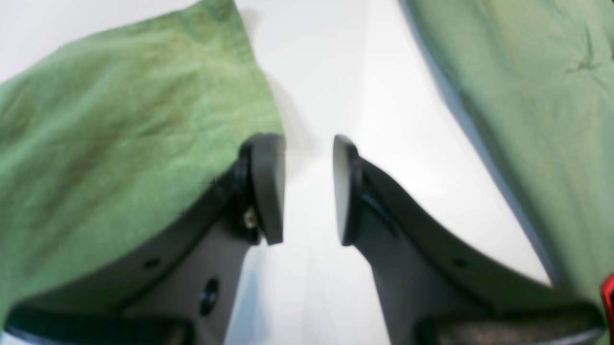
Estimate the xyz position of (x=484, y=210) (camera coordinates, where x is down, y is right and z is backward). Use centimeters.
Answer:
(2.5, 11.9, -17.6)

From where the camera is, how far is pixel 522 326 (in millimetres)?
39

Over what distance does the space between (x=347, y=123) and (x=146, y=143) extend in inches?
5.26

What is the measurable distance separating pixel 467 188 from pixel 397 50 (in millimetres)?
117

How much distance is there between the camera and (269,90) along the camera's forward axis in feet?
0.615

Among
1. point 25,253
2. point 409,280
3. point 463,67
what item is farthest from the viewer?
point 463,67

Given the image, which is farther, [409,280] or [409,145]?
[409,145]

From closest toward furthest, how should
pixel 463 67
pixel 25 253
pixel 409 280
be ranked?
1. pixel 409 280
2. pixel 25 253
3. pixel 463 67

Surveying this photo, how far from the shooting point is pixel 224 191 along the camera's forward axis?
8.3 cm

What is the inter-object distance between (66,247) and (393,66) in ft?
0.809

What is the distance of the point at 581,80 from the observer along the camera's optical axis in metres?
0.211

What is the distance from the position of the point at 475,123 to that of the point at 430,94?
0.039 metres

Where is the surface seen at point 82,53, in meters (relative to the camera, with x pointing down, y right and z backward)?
(-0.079, -0.151, -0.173)

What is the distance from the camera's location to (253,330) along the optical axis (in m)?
0.146

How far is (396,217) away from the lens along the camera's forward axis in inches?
2.72

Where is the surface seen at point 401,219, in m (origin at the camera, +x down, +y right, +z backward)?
(0.012, 0.024, -0.068)

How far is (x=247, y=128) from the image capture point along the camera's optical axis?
7.01 inches

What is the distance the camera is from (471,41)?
0.681 feet

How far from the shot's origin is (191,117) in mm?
176

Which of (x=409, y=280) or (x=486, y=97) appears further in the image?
(x=486, y=97)

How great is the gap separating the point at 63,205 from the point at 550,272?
30.6cm

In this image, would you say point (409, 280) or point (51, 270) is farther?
point (51, 270)

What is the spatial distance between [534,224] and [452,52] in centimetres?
13.8
